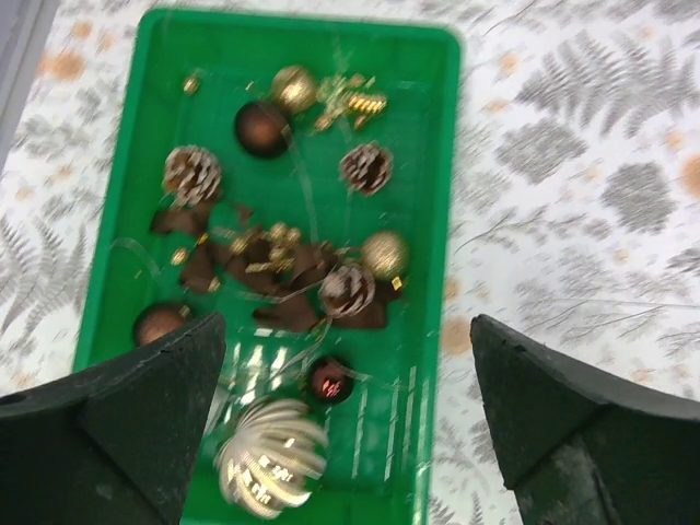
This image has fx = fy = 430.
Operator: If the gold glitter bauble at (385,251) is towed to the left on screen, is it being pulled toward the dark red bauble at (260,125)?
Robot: Yes
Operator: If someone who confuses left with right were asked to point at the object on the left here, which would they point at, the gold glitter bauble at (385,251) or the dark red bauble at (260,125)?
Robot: The gold glitter bauble
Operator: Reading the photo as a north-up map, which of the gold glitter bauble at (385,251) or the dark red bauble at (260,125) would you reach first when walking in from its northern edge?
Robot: The dark red bauble
